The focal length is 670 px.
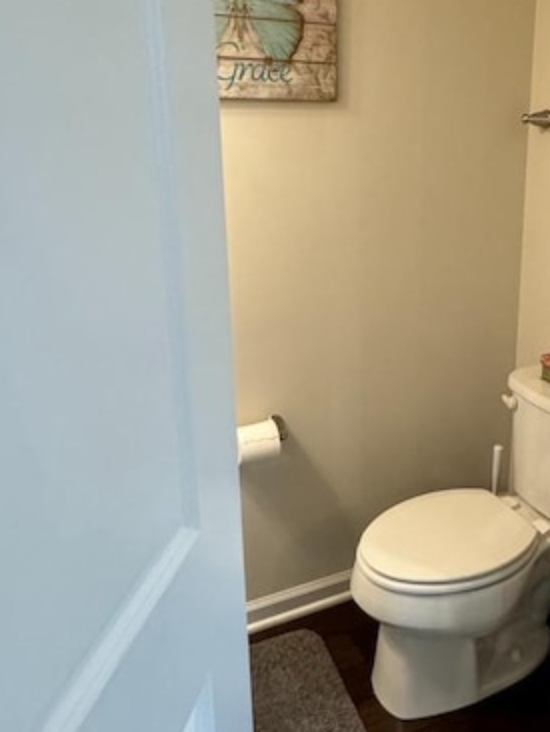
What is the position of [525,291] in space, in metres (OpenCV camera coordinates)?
(0.81, -0.24, 2.02)

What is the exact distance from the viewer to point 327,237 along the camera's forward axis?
1.80 m

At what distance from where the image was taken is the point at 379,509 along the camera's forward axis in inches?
83.9

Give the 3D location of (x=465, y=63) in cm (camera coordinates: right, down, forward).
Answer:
(54, -86, 175)

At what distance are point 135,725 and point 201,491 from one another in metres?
0.21

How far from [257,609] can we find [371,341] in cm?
84

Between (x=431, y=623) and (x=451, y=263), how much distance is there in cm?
99

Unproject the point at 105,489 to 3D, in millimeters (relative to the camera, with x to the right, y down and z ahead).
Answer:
(-120, 89, 563)

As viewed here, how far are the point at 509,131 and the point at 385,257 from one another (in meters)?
0.54

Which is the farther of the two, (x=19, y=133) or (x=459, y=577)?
(x=459, y=577)

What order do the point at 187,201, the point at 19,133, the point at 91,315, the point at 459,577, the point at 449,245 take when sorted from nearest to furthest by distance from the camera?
the point at 19,133 → the point at 91,315 → the point at 187,201 → the point at 459,577 → the point at 449,245

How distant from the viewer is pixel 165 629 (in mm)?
666

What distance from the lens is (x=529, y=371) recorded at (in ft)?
5.52

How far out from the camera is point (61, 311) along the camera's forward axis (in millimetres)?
491

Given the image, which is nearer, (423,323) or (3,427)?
(3,427)

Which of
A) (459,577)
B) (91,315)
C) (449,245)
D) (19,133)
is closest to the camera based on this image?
(19,133)

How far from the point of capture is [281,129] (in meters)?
1.67

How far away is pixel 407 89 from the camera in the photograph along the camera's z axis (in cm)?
173

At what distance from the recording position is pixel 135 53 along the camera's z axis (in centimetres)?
55

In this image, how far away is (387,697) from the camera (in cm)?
172

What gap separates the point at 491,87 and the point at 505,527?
1.22m

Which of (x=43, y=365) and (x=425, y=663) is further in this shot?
(x=425, y=663)

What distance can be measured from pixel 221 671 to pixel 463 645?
1.01m
